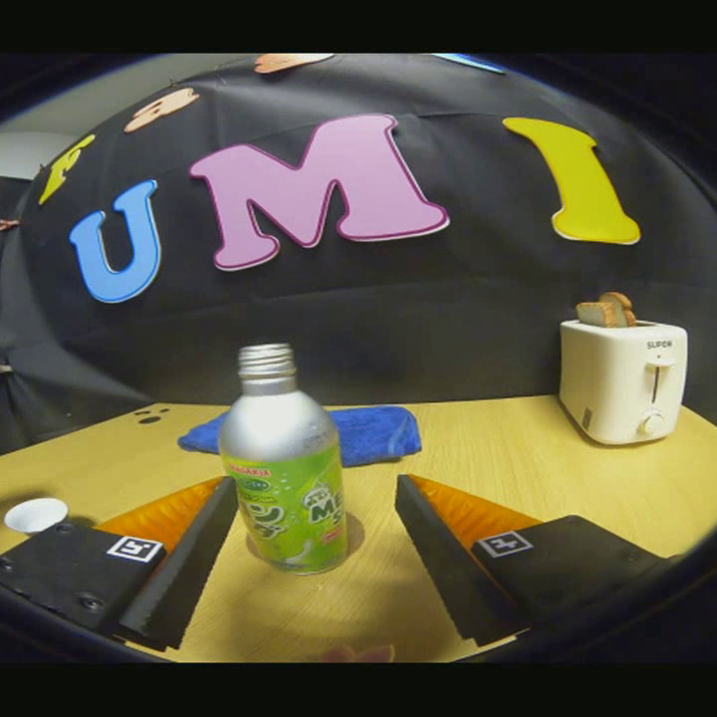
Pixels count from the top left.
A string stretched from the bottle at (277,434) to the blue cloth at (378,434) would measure 25.3 cm.
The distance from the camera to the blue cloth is 37.4 cm.
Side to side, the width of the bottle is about 6.3 cm.
